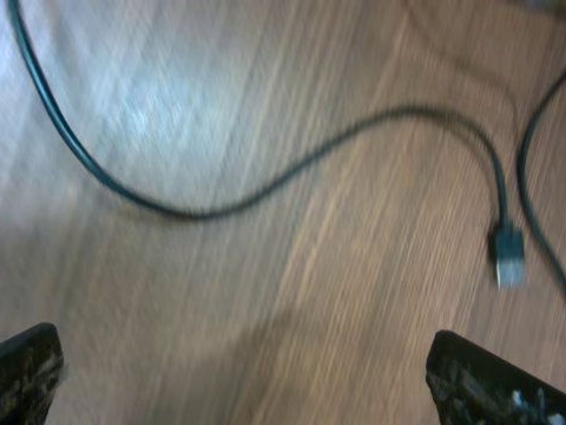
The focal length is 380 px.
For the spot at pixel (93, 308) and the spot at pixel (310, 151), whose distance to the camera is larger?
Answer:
the spot at pixel (310, 151)
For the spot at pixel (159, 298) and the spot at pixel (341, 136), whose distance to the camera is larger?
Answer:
the spot at pixel (341, 136)
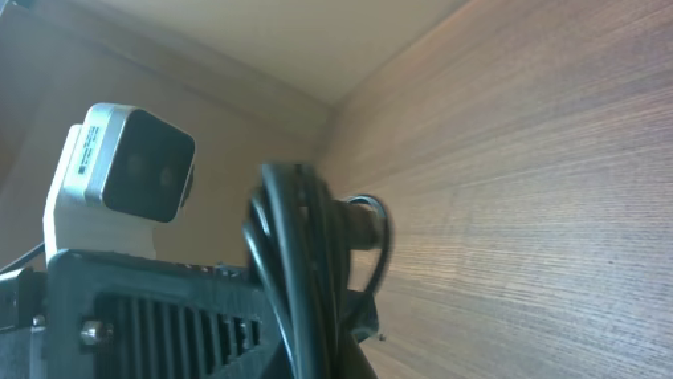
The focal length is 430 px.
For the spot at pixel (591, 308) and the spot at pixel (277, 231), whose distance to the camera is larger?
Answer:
the spot at pixel (591, 308)
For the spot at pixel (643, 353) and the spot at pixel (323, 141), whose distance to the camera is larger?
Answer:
the spot at pixel (323, 141)
